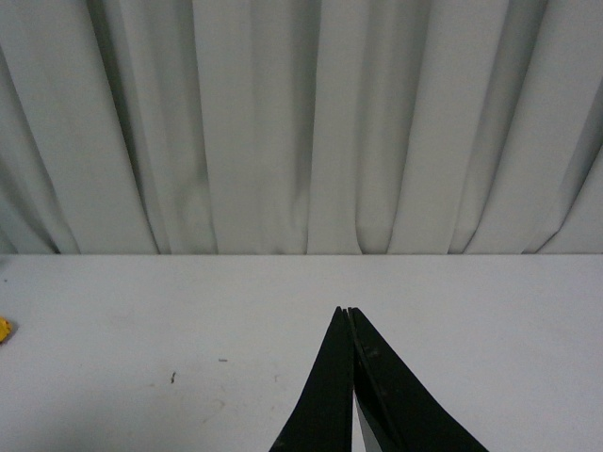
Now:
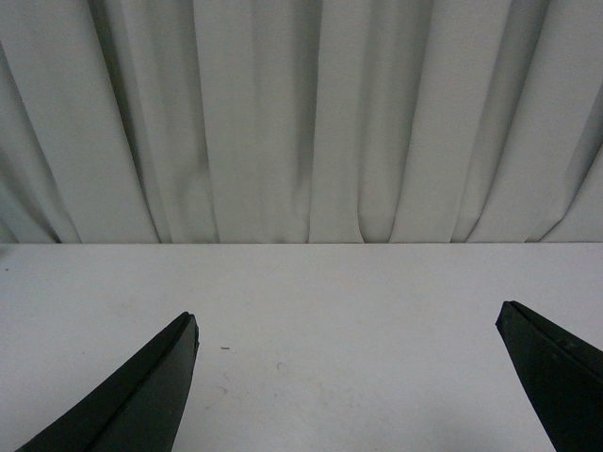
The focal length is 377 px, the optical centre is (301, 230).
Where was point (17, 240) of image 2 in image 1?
[16, 251]
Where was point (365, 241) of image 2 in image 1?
[363, 252]
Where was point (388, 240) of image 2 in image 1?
[386, 251]
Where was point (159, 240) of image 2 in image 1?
[158, 251]
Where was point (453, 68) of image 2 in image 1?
[449, 82]
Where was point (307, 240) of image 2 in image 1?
[305, 251]
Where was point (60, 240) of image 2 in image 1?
[60, 251]
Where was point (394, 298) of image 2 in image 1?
[392, 309]
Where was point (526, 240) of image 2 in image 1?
[523, 252]
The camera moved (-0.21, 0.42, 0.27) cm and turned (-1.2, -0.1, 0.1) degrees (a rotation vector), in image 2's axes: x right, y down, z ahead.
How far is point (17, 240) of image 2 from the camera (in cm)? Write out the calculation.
Match in image 1: (16, 251)
Lens distortion: small
Corrected for the turn = (16, 251) rotated by (1.2, 0.1, -0.1) degrees = (17, 244)
Shift in y = 244 − 240 = 4 px, too small to triangulate
Depth ≈ 57.2 cm
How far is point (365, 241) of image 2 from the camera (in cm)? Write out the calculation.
Match in image 1: (363, 252)
Lens distortion: small
Corrected for the turn = (363, 252) rotated by (1.2, 0.1, -0.1) degrees = (364, 244)
Shift in y = 244 − 241 = 3 px, too small to triangulate
Depth ≈ 56.5 cm
